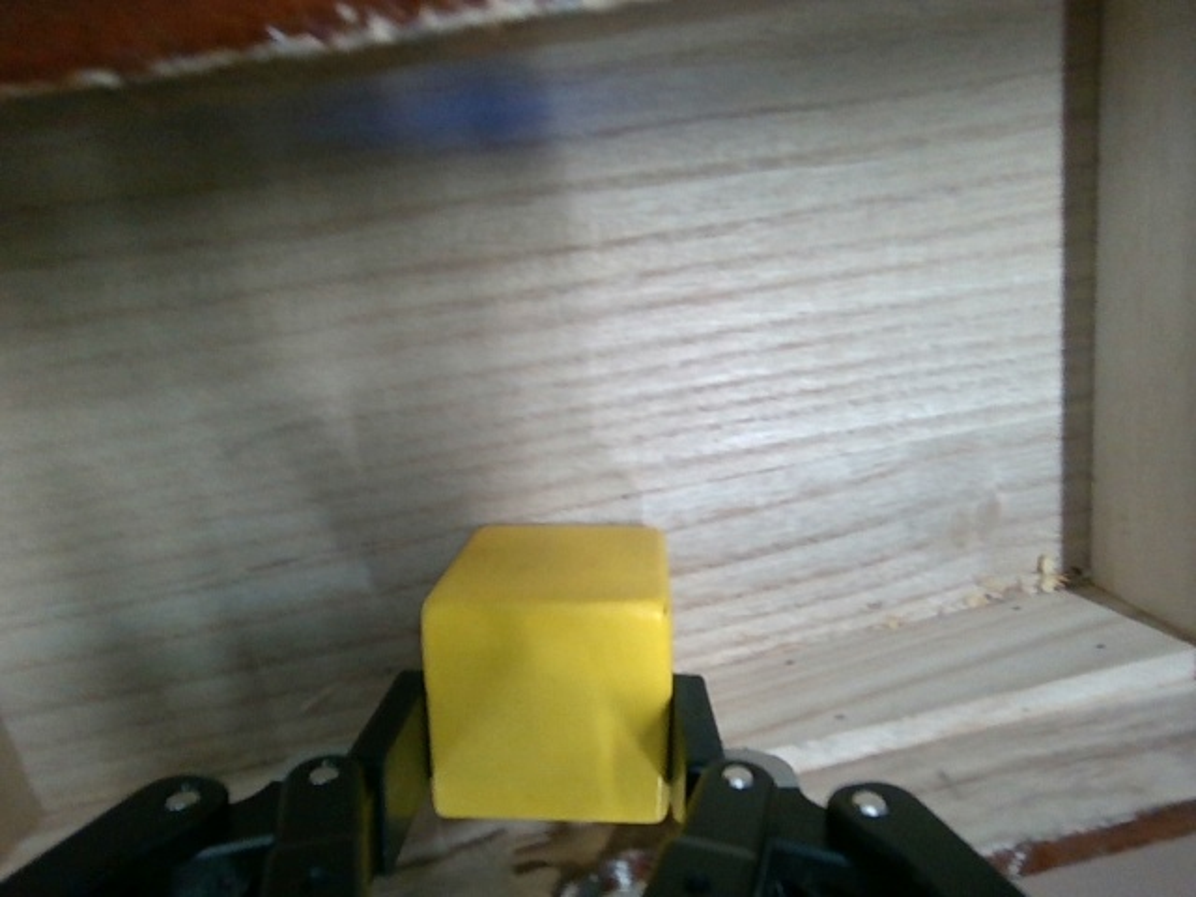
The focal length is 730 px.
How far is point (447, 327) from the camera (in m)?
0.171
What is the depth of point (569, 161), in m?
0.165
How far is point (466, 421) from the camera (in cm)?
17.7
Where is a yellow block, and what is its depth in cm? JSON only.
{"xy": [546, 617], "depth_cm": 13.8}
